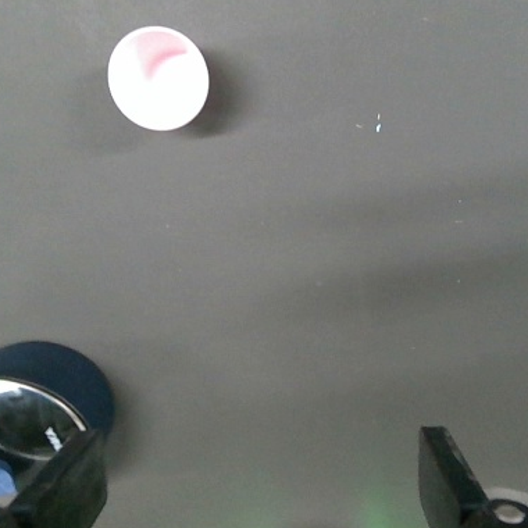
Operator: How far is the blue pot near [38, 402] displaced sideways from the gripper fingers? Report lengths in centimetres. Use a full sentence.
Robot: The left/right displacement of the blue pot near [38, 402] relative to the tool tip is 23.3cm left.
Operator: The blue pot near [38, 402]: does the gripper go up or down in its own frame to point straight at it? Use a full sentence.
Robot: To aim directly at the blue pot near [38, 402], the end effector must shift, in its own frame, down.
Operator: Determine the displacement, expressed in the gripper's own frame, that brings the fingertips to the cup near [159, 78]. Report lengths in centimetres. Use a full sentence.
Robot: The fingertips will meet the cup near [159, 78] after a gripper-frame move of 11.6cm left, 19.8cm up and 34.2cm forward.
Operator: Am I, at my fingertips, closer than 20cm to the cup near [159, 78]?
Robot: no
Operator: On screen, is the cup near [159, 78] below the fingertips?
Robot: No.
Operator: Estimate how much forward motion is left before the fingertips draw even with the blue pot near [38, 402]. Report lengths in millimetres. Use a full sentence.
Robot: The forward offset of the blue pot near [38, 402] from the gripper's fingertips along the gripper's axis is 328mm.
